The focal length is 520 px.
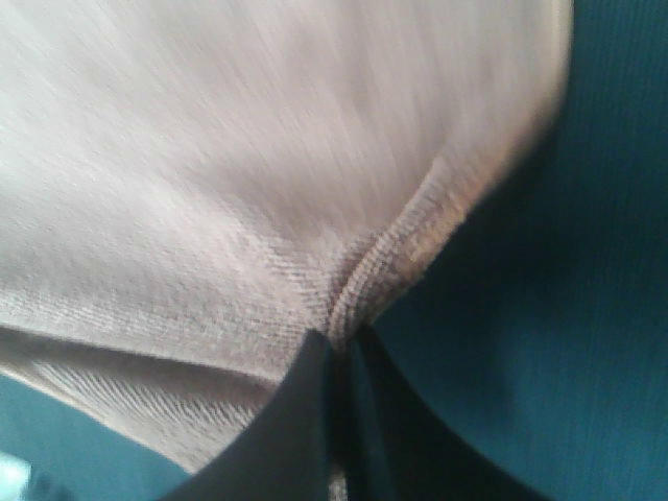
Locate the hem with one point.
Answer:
(405, 246)

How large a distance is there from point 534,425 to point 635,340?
0.131ft

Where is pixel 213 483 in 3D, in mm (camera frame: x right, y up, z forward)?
(-15, -30, 64)

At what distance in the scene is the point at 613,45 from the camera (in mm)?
115

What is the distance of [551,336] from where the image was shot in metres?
0.143

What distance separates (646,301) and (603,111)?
4.8 centimetres

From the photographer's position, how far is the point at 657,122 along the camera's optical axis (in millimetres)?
116

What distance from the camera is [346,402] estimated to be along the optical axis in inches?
4.13

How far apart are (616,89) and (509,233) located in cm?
4.2

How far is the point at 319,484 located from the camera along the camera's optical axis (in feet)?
0.209

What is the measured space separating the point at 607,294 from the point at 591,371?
0.91 inches

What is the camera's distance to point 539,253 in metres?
0.137

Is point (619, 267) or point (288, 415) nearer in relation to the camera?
point (288, 415)

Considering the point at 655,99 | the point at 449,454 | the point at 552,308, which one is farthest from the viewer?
the point at 552,308

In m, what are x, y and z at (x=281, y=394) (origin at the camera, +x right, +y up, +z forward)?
(-0.009, -0.027, 0.089)

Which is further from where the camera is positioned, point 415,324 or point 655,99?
point 415,324

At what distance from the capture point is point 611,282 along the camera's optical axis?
13.1 centimetres

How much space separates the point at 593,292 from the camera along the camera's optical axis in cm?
13.4
